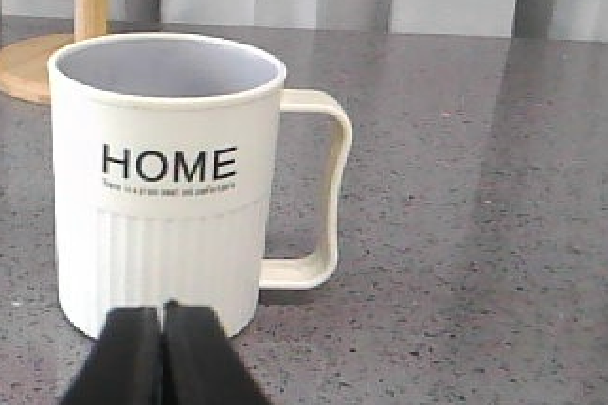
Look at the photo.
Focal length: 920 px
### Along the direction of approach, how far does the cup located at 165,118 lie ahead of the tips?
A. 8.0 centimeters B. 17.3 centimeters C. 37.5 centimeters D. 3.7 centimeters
B. 17.3 centimeters

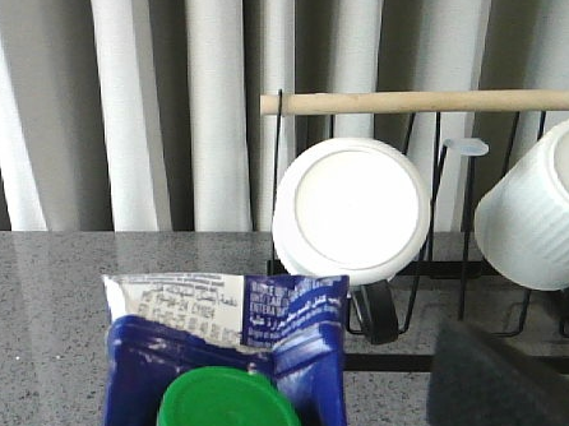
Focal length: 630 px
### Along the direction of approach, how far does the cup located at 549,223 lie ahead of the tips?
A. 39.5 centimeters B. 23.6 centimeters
B. 23.6 centimeters

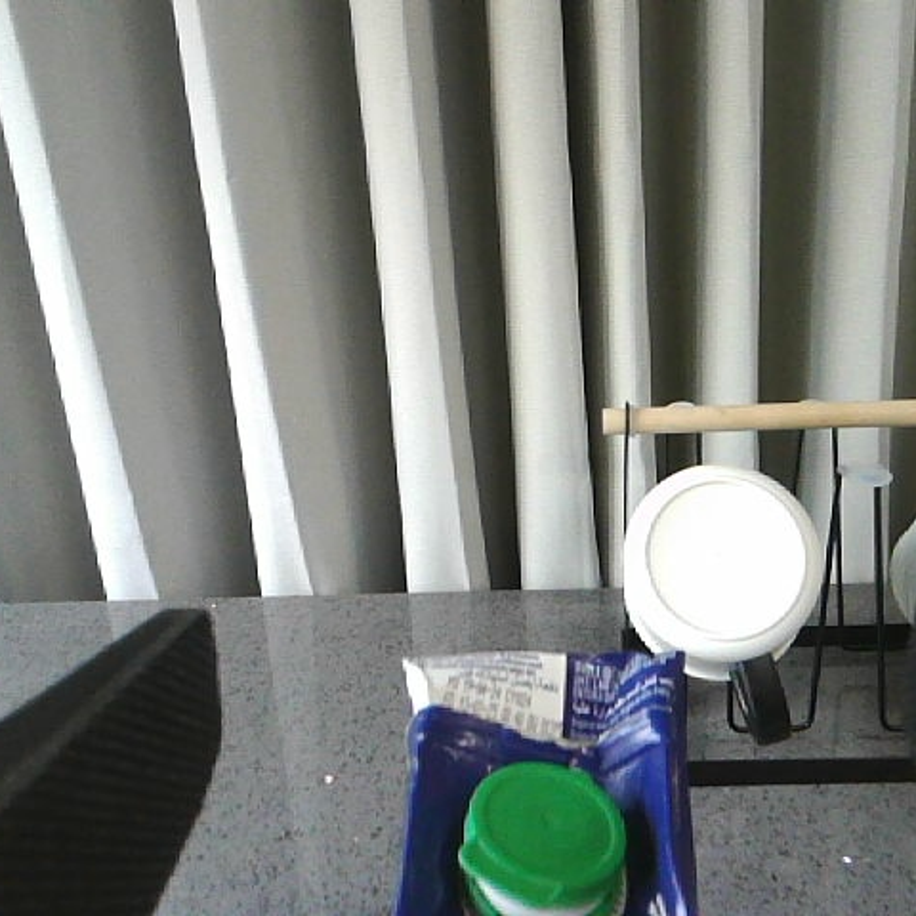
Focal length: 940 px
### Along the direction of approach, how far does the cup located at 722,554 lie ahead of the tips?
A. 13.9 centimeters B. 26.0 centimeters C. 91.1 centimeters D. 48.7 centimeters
B. 26.0 centimeters

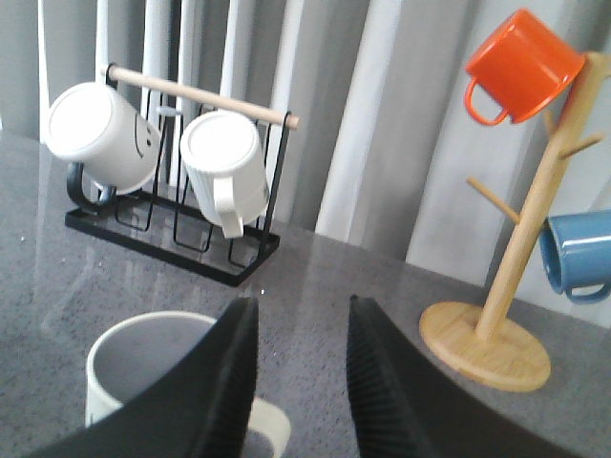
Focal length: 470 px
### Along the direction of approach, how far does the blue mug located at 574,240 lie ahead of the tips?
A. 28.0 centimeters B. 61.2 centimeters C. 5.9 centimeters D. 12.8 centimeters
A. 28.0 centimeters

